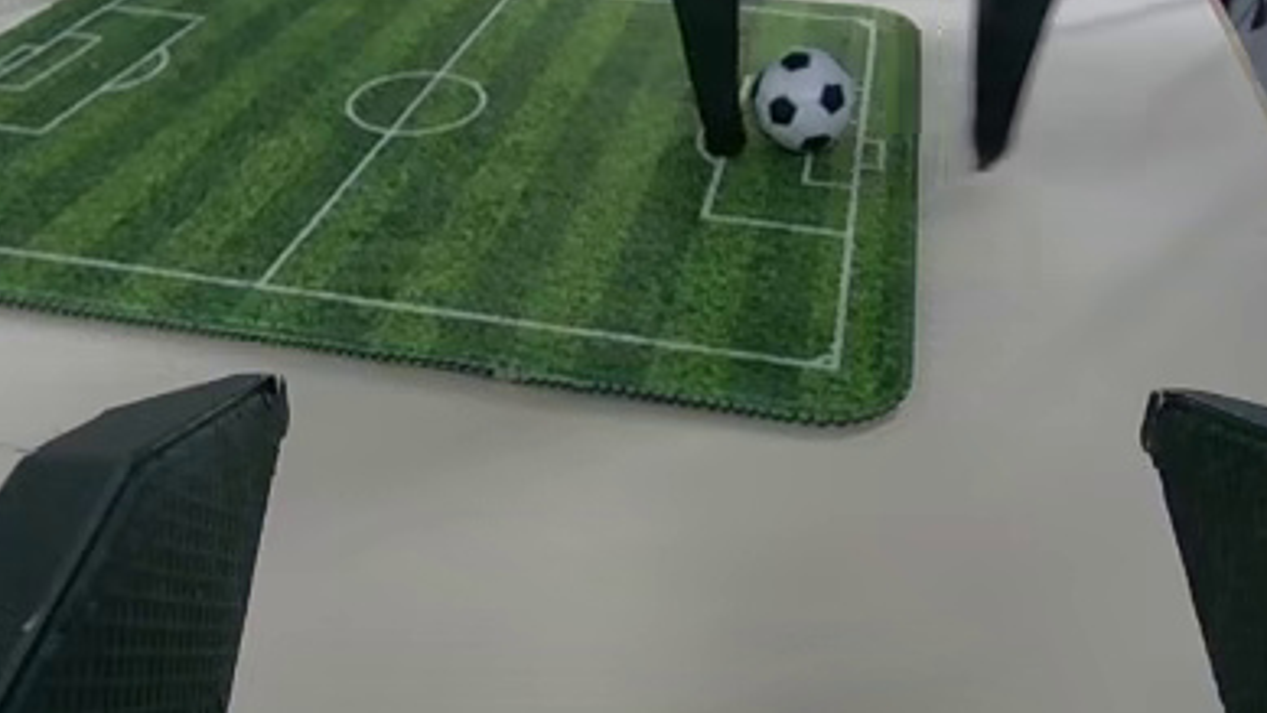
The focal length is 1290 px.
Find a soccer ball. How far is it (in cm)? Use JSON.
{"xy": [802, 89], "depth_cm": 28.9}
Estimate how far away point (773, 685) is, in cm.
16.5
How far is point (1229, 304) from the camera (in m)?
0.25
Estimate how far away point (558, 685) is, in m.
0.16
